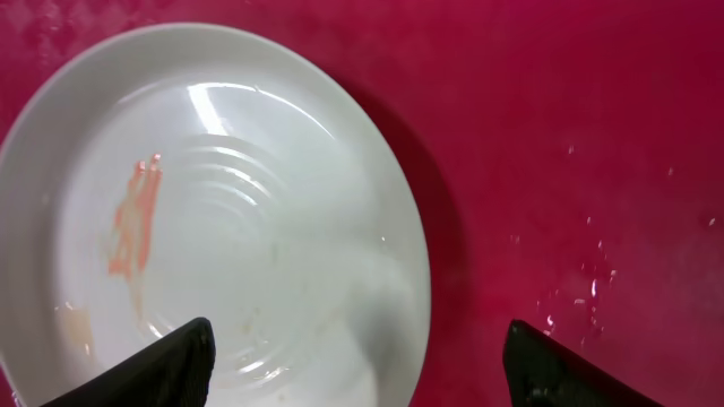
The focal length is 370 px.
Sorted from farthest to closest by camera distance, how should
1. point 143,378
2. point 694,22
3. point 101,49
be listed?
point 101,49, point 694,22, point 143,378

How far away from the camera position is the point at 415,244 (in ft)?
0.40

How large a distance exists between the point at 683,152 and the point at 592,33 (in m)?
0.05

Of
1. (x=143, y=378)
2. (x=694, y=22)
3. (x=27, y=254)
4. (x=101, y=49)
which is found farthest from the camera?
(x=27, y=254)

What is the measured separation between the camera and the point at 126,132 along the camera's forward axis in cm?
15.7

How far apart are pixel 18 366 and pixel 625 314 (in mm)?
236

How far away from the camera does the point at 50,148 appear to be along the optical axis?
6.03 inches

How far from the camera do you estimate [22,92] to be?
0.559ft

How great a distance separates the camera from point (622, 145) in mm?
120

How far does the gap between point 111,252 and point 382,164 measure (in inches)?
5.01

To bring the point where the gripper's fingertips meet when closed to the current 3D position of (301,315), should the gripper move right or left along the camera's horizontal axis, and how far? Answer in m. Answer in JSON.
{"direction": "left", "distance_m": 0.022}

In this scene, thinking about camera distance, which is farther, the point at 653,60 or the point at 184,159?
the point at 184,159

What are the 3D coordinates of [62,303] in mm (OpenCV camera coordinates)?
(-136, 47, 167)

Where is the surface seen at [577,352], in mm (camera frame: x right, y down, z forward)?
(75, 51, 125)

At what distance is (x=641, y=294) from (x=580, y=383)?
3.10 inches

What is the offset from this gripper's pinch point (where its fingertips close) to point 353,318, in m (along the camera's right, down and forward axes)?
(-0.002, 0.008, 0.042)

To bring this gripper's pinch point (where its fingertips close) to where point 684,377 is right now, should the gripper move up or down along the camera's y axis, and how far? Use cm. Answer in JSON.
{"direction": "down", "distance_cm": 2.2}

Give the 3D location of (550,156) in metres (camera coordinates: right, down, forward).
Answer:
(0.065, -0.015, 0.124)

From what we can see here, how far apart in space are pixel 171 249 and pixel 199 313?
2.9 centimetres

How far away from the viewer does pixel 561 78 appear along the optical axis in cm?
12.2

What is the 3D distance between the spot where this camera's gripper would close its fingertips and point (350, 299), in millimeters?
42

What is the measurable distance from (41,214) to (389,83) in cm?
16.3

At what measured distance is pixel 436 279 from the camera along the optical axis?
13.3cm

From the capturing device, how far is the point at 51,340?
163 millimetres

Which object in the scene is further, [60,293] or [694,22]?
[60,293]

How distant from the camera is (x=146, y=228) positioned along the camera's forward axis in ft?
0.51
